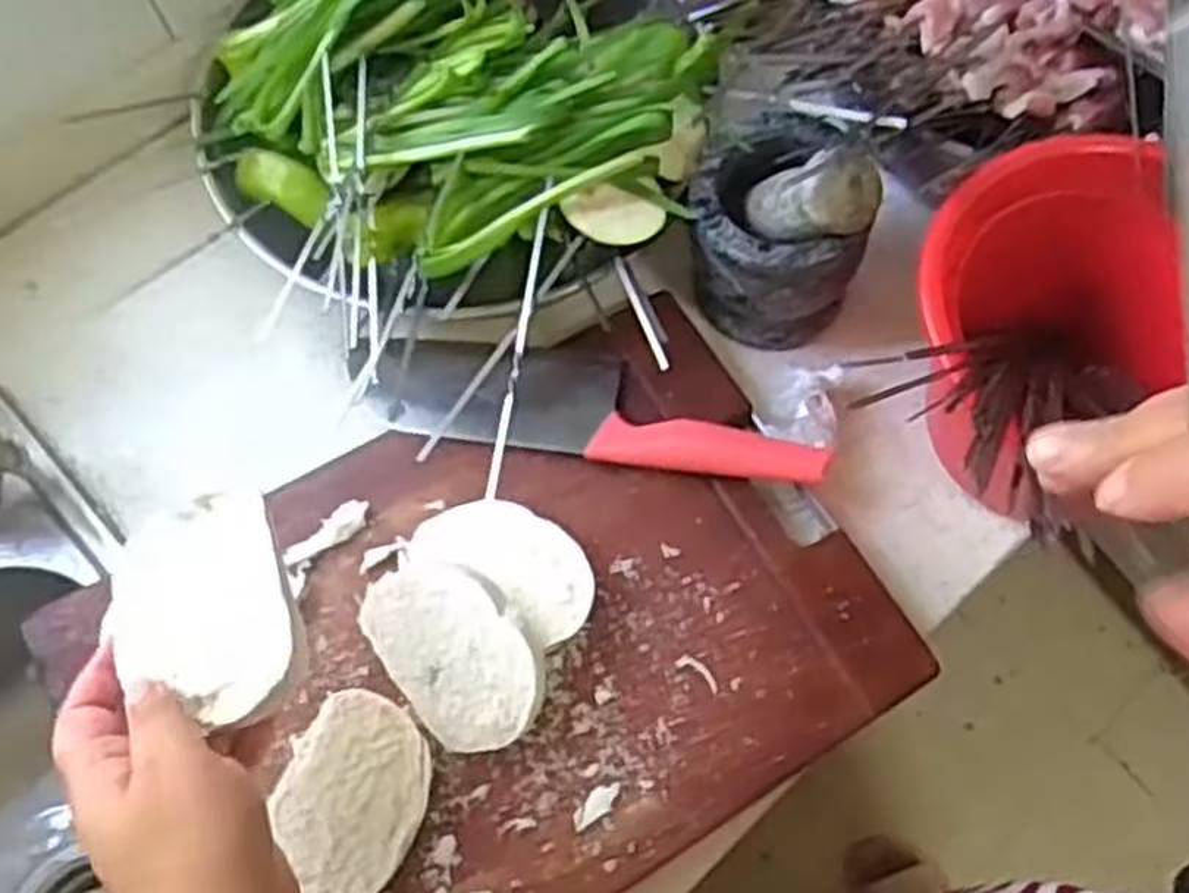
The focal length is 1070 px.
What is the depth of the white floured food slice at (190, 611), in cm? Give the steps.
Opposite edges: (206, 497), (206, 732)
Physical size: about 10.0 cm
Size in the image = 732 - 497 = 235 px
Depth = focal length * physical size / size in the image = 1070 * 10.0 / 235 = 45.5 cm
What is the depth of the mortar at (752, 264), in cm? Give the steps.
Opposite edges: (785, 113), (785, 350)
Physical size: about 14.1 cm
Size in the image = 350 - 113 = 237 px
Depth = focal length * physical size / size in the image = 1070 * 14.1 / 237 = 63.7 cm
